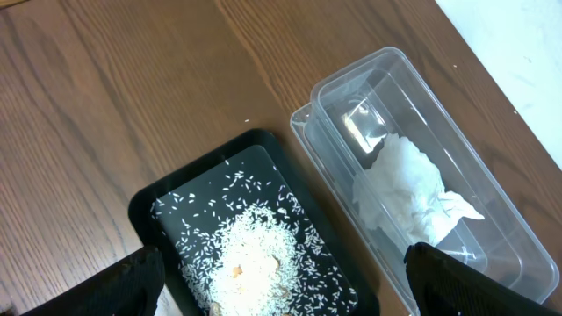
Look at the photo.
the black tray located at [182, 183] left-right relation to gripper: left
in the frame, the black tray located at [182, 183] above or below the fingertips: above
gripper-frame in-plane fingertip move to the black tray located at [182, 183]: 12.8 cm to the left, then 11.5 cm down
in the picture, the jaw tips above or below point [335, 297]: above
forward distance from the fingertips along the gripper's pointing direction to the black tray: 23.9 cm
